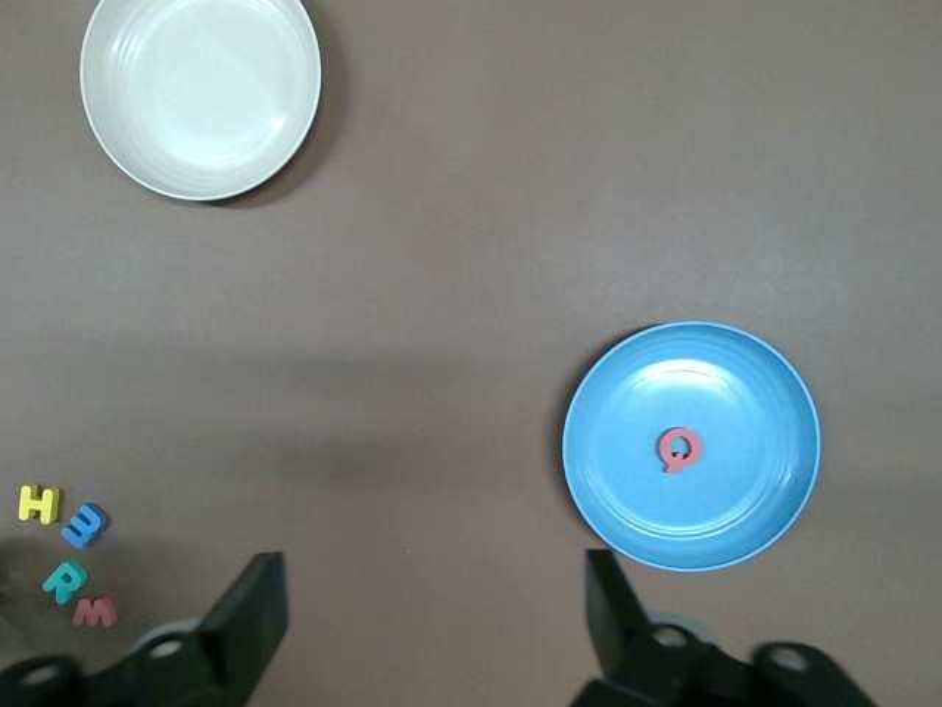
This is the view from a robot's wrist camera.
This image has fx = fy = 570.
1. How wide does the blue plate near (701, 497) measure, in cm?
19.8cm.
2. Can you tell how far the blue plate near (701, 497) is from the camera, in cm?
45.9cm.
